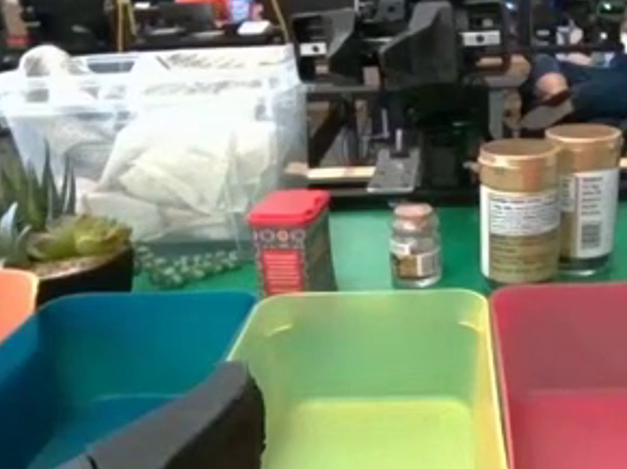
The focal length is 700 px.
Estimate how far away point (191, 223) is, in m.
0.62
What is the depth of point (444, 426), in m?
0.41
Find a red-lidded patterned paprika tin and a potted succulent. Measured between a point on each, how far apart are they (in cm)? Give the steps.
Red-lidded patterned paprika tin: at (288, 219), depth: about 49.8 cm
Potted succulent: at (91, 245), depth: about 51.4 cm
Difference in the image plane: about 14.9 cm
Depth difference = 51.4 - 49.8 = 1.6 cm
Straight-line distance = sqrt(difference in the image plane^2 + depth difference^2) = sqrt(14.9^2 + 1.6^2) = 15.0 cm
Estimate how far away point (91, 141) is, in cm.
58.6
